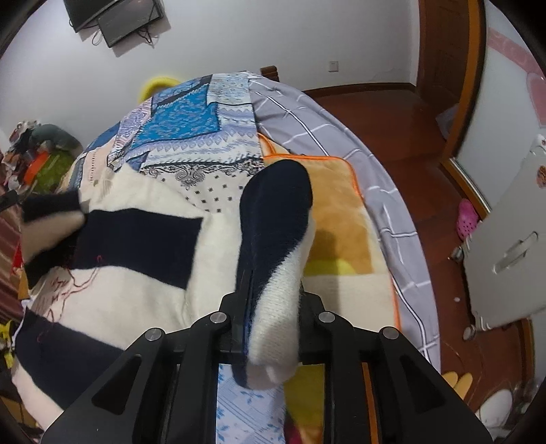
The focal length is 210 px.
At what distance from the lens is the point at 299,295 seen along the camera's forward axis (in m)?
0.089

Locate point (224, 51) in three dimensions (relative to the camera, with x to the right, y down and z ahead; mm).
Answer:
(-281, -1149, 1007)

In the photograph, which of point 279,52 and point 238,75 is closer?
point 238,75

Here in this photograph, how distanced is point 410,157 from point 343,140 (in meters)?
0.889

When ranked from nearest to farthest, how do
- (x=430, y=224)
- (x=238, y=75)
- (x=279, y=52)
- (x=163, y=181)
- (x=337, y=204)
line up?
(x=337, y=204)
(x=163, y=181)
(x=238, y=75)
(x=430, y=224)
(x=279, y=52)

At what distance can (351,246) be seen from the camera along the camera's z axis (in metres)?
0.228

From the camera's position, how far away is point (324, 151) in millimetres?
350

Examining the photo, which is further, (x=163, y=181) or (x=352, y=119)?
(x=352, y=119)

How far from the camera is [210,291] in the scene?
0.681 feet

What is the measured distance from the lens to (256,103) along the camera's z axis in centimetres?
45.2

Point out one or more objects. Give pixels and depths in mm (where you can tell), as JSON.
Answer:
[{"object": "orange-edged tan blanket", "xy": [341, 204], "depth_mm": 265}, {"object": "handle", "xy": [514, 249]}, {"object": "wall", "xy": [187, 37]}, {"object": "grey checked sheet", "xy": [327, 129], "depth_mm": 364}]

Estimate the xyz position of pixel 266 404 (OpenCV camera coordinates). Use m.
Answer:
(0.000, 0.156, 0.136)

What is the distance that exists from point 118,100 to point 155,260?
5.173ft

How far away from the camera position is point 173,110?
510 millimetres

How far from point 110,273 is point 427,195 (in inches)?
44.96

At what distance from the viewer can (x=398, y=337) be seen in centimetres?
5.7

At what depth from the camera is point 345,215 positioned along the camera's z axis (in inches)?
9.95

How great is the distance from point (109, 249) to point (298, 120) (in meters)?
0.407
